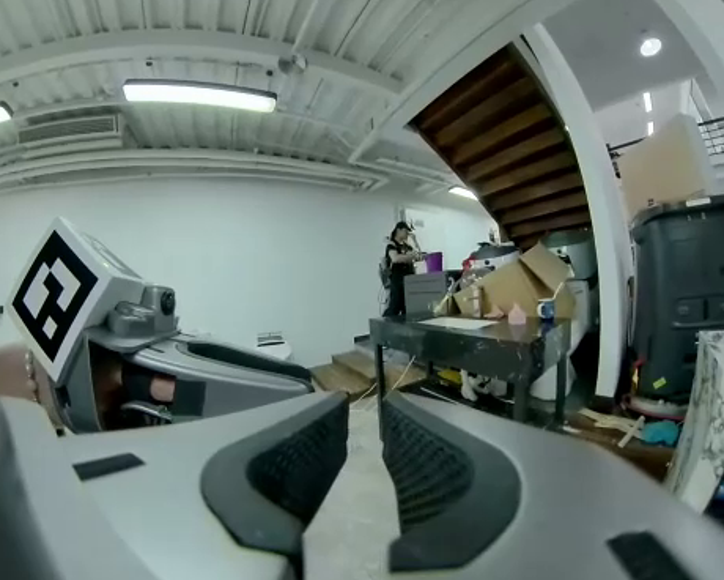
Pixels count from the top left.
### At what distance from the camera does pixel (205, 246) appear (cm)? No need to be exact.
About 258cm.

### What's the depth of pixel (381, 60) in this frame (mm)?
About 1559mm.

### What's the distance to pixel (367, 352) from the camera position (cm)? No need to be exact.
About 301cm.

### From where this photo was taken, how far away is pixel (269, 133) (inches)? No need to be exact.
About 96in.

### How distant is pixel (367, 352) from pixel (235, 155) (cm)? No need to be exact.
About 286cm.

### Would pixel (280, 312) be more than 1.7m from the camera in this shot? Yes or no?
Yes.

